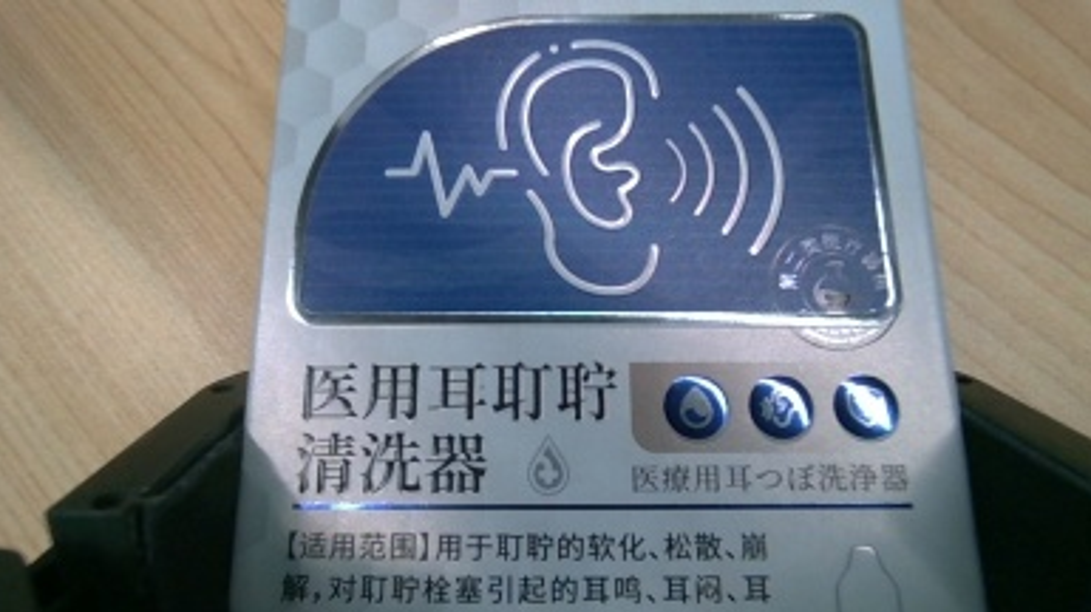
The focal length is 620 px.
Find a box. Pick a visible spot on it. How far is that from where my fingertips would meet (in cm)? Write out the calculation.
Where the fingertips would meet: at (577, 375), depth ≈ 11.2 cm
Box: at (582, 341), depth ≈ 7.1 cm
Forward = object depth − fingertip depth = 7.1 − 11.2 = -4.1 cm
Right of the fingertips ≈ -0.3 cm
Down from the fingertips ≈ -0.6 cm
Distance = √(forward² + right² + down²) = √((-4.1)² + (-0.3)² + (-0.6)²) = 4.2 cm
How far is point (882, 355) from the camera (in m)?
0.071
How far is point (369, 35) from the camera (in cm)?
8.0
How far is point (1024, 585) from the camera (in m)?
0.066
